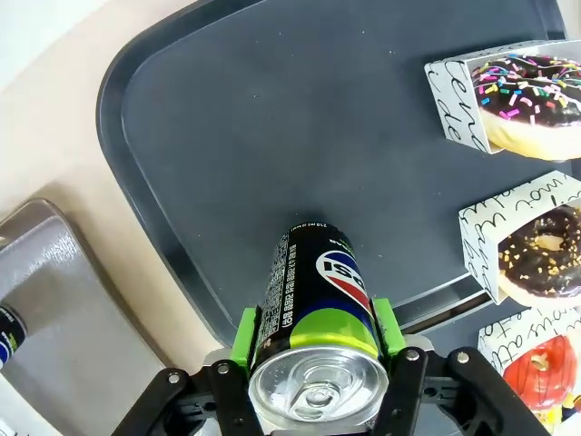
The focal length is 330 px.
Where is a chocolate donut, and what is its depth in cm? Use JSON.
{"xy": [527, 94], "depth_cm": 11.6}
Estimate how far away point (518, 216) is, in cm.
18.1
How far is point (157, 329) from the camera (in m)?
0.256
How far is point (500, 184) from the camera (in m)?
0.209
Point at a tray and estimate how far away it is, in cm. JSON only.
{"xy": [252, 122], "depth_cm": 19.2}
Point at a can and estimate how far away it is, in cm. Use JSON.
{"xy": [318, 372], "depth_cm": 10.4}
